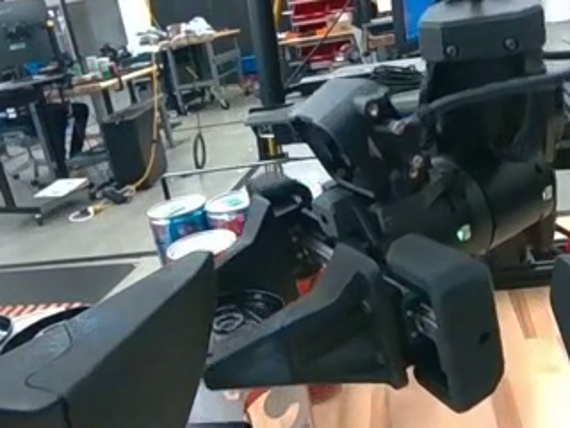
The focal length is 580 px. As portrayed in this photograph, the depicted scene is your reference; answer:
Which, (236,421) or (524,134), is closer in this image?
(236,421)

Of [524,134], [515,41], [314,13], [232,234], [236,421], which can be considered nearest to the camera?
[236,421]

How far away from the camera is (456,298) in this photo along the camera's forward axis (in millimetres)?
198

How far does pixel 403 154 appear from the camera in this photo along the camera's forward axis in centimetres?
25.4

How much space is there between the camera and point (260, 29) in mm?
1096

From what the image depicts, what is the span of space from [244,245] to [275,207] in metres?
0.027

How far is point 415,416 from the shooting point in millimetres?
472

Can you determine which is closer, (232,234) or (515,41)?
(515,41)

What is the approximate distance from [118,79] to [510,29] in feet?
16.239

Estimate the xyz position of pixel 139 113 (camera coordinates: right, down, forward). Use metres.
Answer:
(-1.130, -0.797, 4.605)

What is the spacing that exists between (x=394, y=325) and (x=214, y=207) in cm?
29.9

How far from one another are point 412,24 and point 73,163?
4473 millimetres

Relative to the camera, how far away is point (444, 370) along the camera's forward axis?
0.210 metres

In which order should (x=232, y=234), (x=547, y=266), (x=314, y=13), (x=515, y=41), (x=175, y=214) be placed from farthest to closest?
(x=314, y=13)
(x=547, y=266)
(x=175, y=214)
(x=232, y=234)
(x=515, y=41)

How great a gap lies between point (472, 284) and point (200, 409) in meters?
0.123

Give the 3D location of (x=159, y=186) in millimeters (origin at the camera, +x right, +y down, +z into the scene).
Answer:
(-950, -218, 4516)

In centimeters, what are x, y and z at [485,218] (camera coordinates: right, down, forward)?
(10.1, 0.2, 28.3)

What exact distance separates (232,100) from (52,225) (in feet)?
9.808

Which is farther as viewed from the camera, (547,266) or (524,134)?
(547,266)

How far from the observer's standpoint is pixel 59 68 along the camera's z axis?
4.167 metres

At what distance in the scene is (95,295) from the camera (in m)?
2.921

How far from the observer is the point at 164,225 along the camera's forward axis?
509 mm

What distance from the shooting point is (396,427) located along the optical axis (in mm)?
467
